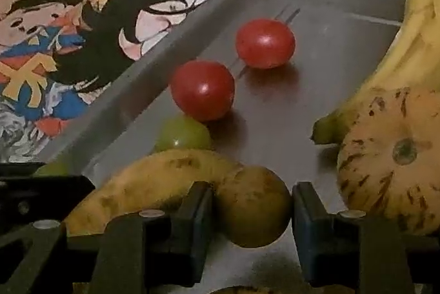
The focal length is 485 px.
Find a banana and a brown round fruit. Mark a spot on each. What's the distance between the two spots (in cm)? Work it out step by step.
Banana: pixel (421, 47), depth: about 21.1 cm
Brown round fruit: pixel (253, 205), depth: about 13.0 cm
Offset in the image plane: about 9.1 cm
Depth offset = 21.1 - 13.0 = 8.1 cm
Straight-line distance = sqrt(offset in the image plane^2 + depth offset^2) = sqrt(9.1^2 + 8.1^2) = 12.2 cm
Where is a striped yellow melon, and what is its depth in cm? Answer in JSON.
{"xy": [408, 160], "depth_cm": 15.1}
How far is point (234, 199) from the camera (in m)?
0.132
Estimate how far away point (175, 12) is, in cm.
33.3
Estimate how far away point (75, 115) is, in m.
0.265
